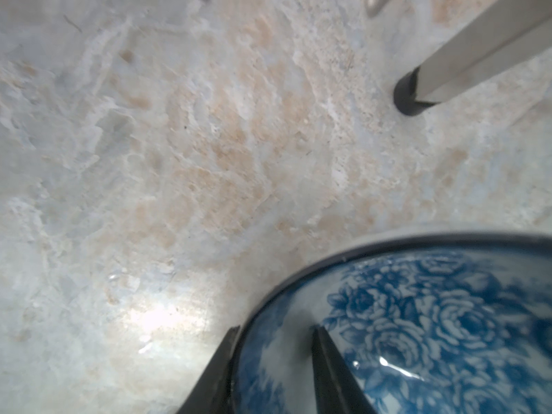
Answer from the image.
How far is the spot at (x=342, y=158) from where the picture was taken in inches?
4.0
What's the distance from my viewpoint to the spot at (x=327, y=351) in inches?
3.0
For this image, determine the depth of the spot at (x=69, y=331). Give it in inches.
4.2
